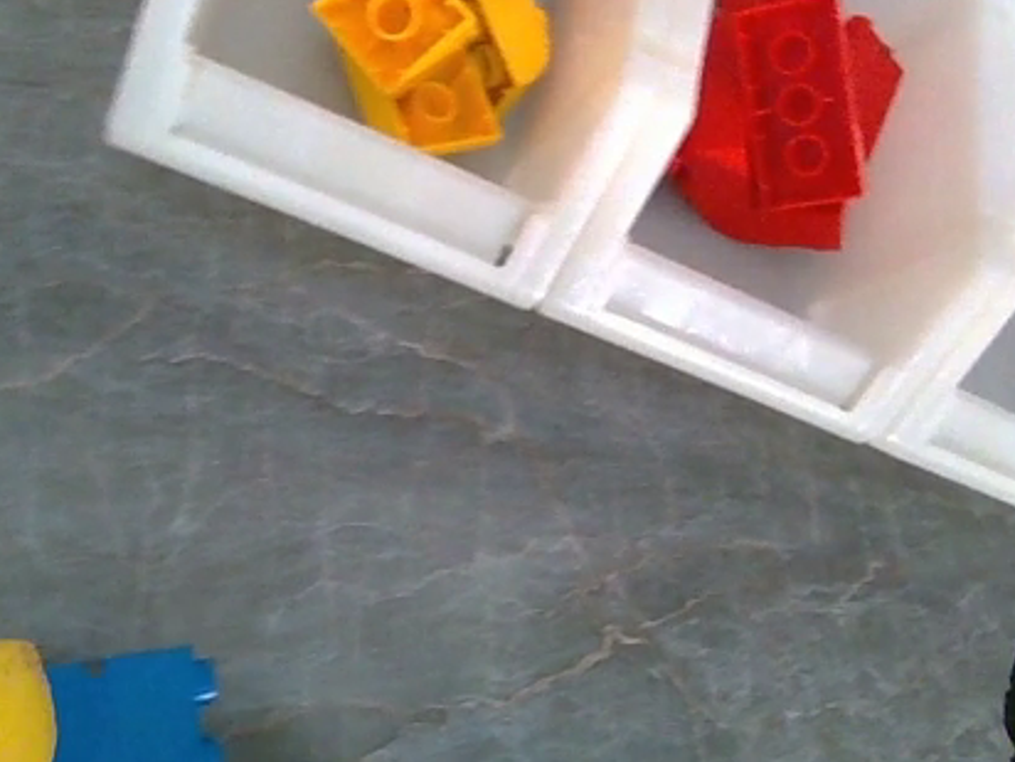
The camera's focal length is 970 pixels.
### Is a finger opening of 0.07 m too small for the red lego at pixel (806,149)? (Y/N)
N.

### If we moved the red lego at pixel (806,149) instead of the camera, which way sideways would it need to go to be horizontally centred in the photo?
left

